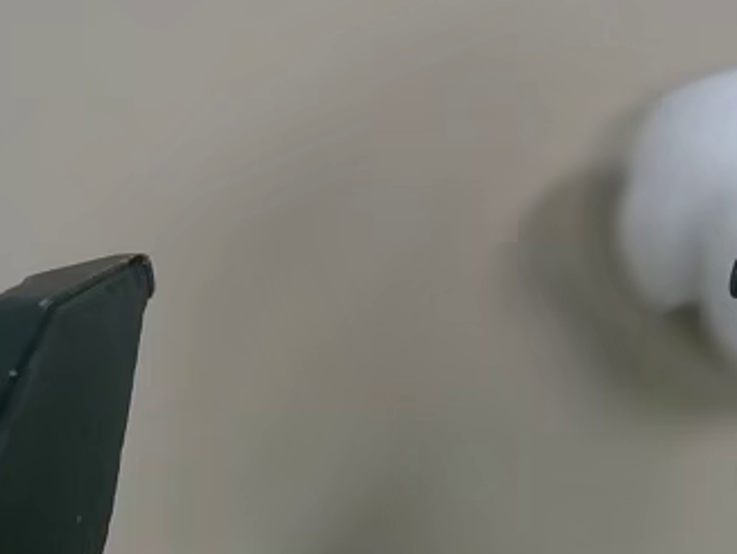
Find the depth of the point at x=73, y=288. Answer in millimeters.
That's 83 millimeters.

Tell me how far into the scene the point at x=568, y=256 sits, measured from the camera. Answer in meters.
0.196 meters or so.

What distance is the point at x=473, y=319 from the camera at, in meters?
About 0.191 meters from the camera.

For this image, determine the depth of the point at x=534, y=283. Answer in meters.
About 0.194 meters from the camera.

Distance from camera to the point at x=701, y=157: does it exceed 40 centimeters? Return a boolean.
False

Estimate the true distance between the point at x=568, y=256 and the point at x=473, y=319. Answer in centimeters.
The distance is about 2.6 centimeters.

